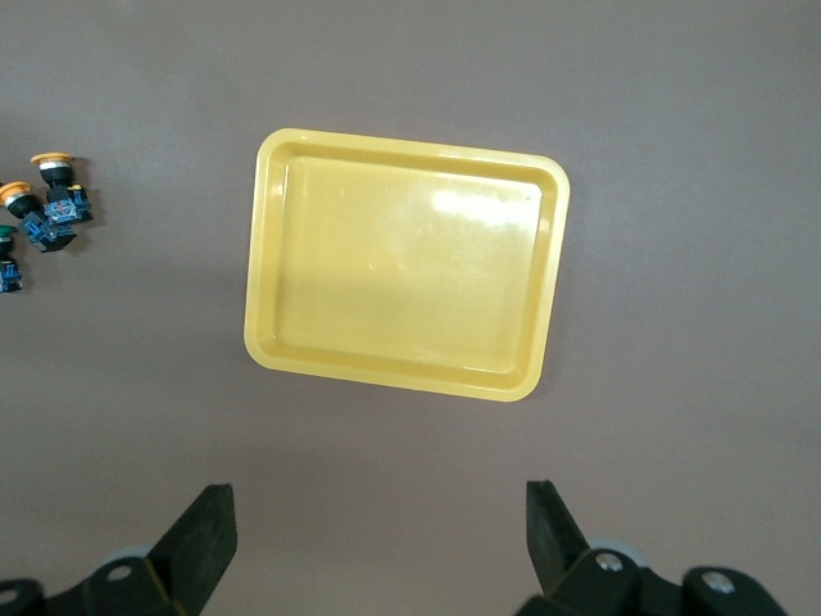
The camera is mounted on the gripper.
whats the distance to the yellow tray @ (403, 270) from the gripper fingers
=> The yellow tray @ (403, 270) is 0.409 meters away.
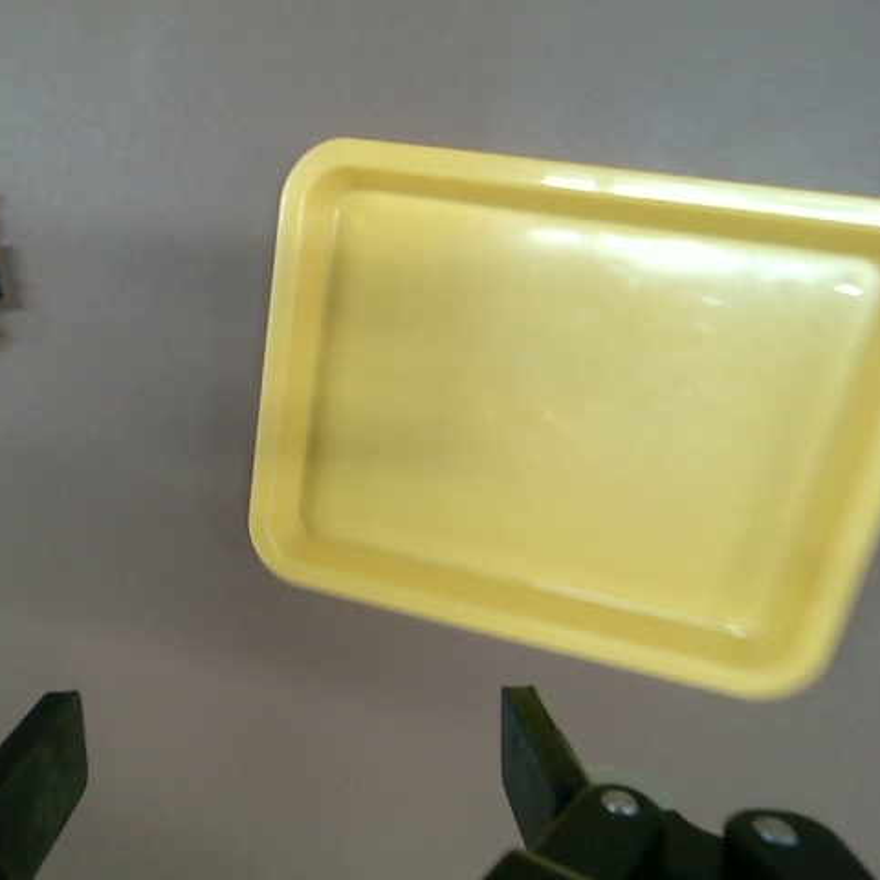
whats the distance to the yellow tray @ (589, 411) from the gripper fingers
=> The yellow tray @ (589, 411) is 0.291 meters away.
